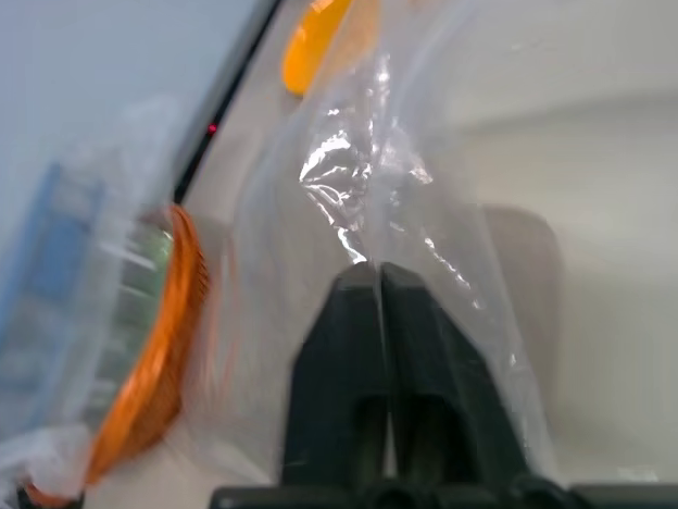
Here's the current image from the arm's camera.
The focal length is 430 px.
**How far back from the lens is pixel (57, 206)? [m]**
0.351 m.

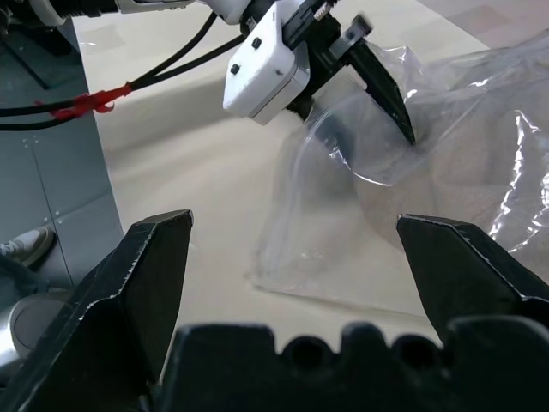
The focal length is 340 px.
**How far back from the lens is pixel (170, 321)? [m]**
0.077 m.

